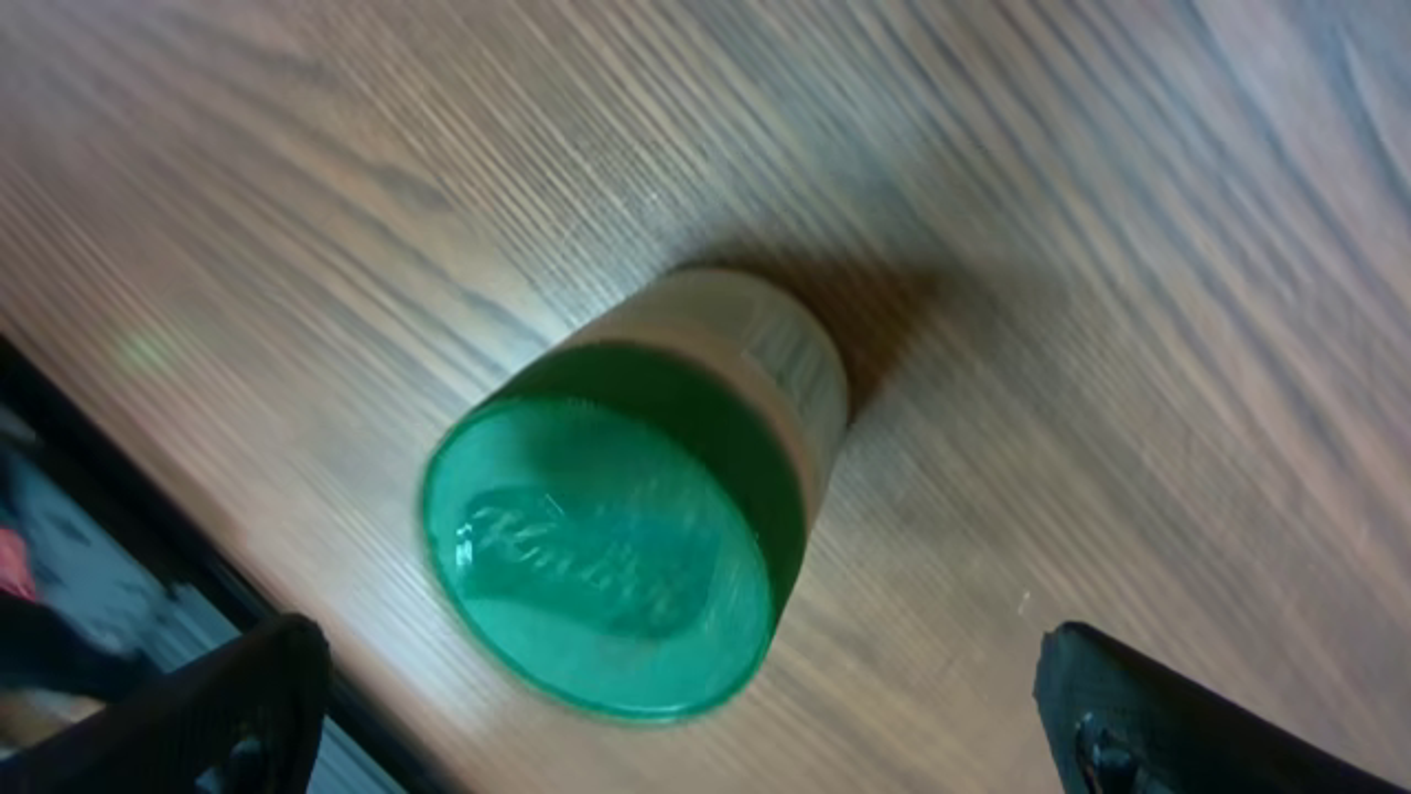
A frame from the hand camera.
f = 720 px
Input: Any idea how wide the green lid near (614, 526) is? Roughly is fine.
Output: Roughly 6 centimeters
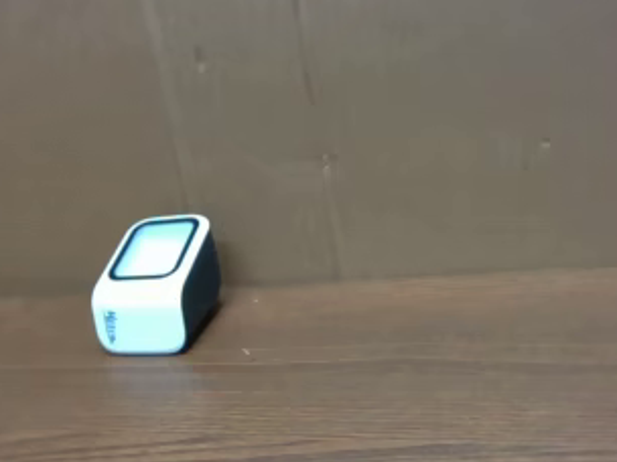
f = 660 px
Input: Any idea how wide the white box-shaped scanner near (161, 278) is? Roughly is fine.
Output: Roughly 11 centimeters
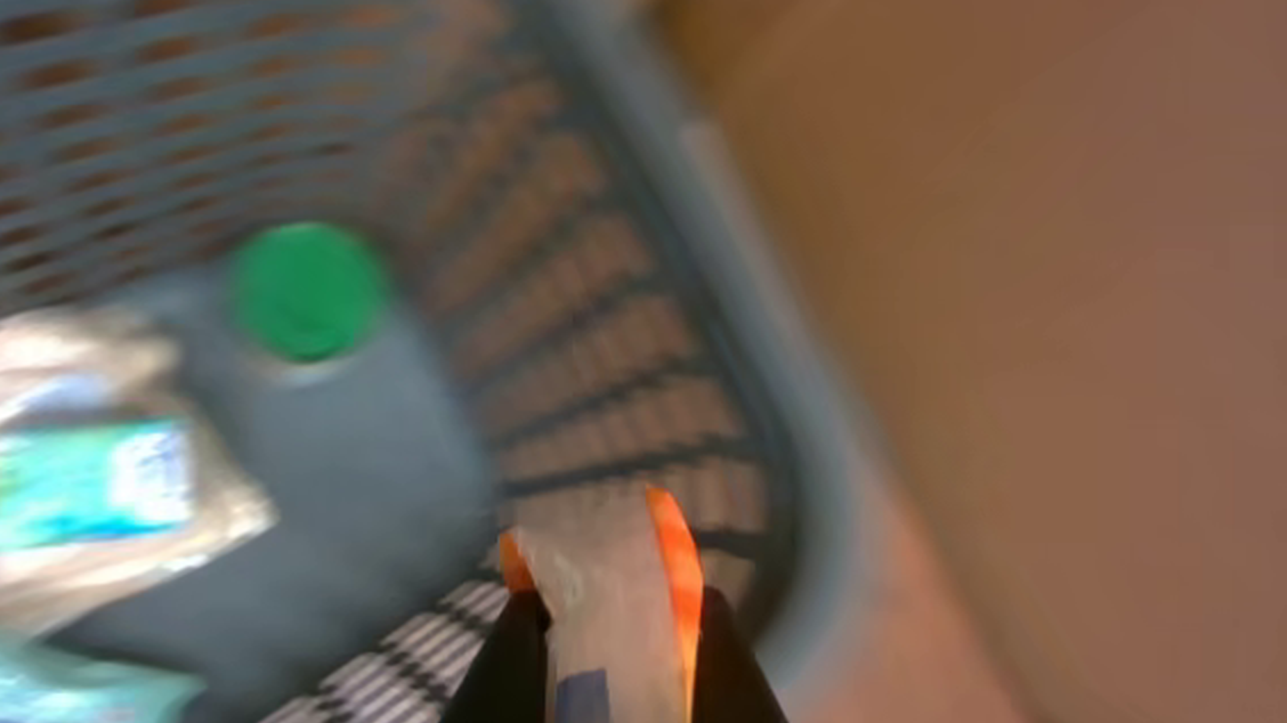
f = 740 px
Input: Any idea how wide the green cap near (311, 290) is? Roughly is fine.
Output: Roughly 7 centimeters
